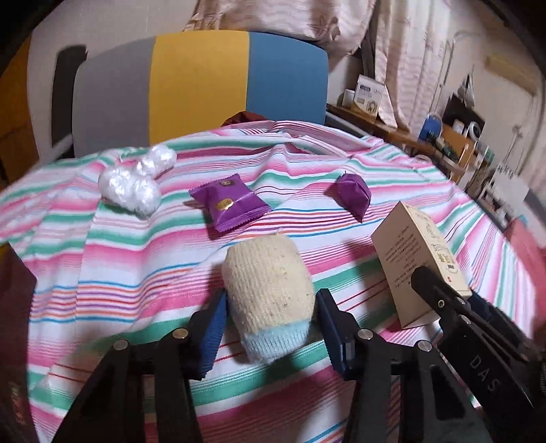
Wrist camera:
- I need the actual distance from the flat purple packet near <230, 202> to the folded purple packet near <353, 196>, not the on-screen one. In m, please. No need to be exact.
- Around 0.15 m, point to point.
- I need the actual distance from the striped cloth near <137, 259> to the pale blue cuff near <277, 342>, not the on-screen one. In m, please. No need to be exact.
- Around 0.14 m, point to point.
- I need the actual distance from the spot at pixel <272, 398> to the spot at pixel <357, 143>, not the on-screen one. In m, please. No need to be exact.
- Around 0.60 m, point to point.
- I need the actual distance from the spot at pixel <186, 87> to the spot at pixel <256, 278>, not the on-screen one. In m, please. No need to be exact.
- Around 0.80 m, point to point.
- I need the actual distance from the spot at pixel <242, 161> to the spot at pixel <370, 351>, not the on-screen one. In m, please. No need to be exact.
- Around 0.28 m, point to point.
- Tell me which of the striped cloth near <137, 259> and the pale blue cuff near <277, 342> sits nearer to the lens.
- Closer: the pale blue cuff
